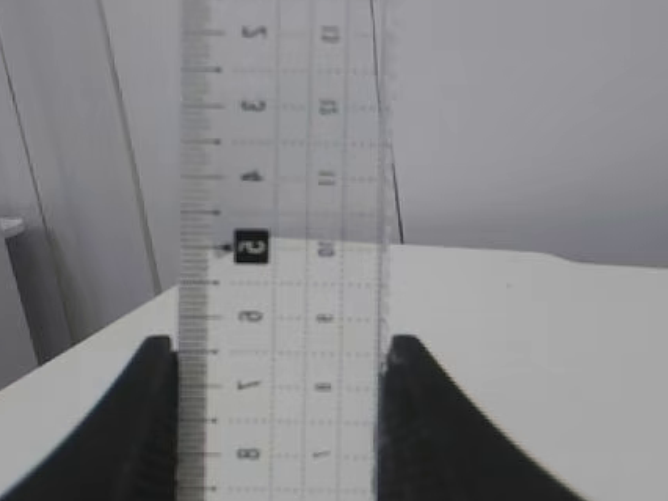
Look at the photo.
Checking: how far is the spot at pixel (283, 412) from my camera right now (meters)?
0.113 m
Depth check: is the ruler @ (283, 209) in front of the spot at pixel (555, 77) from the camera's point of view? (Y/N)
Y
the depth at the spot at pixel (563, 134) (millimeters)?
888 mm
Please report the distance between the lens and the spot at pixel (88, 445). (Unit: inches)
3.4 in
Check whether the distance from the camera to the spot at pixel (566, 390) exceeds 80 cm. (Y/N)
N
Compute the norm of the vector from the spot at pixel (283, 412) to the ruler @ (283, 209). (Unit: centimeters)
2.9 cm
